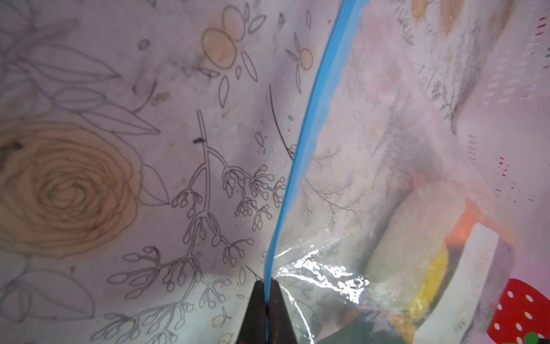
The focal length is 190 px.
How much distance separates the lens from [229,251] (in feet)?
0.32

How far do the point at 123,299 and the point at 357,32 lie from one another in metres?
0.16

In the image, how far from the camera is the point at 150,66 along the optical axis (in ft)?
0.20

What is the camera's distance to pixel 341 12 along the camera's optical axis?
0.10 metres

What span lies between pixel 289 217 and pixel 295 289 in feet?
0.18

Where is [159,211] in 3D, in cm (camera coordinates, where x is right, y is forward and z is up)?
(-4.1, 7.4, -1.1)

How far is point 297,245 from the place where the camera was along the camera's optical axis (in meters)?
0.13

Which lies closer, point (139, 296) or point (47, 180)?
point (47, 180)

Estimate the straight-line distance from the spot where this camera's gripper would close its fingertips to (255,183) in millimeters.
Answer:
50

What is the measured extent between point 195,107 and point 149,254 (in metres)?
0.06

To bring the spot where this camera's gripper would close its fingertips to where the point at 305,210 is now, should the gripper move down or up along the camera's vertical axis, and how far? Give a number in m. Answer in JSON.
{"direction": "up", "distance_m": 0.033}

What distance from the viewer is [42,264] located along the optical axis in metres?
0.06

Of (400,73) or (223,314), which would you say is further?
(400,73)

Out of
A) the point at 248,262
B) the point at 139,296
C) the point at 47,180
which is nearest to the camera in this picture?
the point at 47,180

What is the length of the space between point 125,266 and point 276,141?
3.08 inches

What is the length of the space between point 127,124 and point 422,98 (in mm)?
214

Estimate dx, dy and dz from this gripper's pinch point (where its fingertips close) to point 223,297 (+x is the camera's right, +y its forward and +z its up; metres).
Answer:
(-0.023, 0.009, -0.007)

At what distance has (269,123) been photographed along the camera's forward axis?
9.0 cm

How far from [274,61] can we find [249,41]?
0.01 meters

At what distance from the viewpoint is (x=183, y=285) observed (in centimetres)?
8.8

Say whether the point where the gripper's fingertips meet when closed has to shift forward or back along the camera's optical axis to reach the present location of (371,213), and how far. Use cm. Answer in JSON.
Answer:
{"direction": "forward", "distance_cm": 7.6}

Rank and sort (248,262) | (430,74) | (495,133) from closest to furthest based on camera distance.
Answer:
(248,262) → (430,74) → (495,133)

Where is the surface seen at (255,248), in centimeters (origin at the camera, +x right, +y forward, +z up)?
(-0.6, 10.6, -3.5)

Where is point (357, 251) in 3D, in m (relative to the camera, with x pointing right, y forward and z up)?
(0.079, 0.169, -0.058)

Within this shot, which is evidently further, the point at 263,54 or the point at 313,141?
the point at 313,141

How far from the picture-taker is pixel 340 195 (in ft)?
0.45

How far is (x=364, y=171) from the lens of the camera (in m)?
0.15
